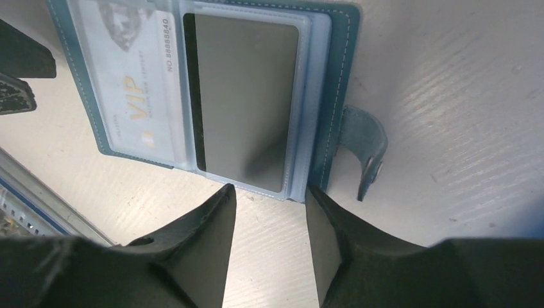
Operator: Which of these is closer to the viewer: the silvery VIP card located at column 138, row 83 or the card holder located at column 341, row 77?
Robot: The card holder
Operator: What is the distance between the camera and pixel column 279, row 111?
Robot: 5.1 inches
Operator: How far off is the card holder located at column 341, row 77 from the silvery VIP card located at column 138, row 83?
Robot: 4.2 inches
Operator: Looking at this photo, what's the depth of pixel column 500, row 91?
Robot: 4.2 inches
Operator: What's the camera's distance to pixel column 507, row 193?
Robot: 4.9 inches
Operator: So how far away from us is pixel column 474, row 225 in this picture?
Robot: 5.5 inches
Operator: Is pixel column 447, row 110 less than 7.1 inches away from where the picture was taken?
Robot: Yes
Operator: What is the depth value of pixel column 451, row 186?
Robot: 5.2 inches
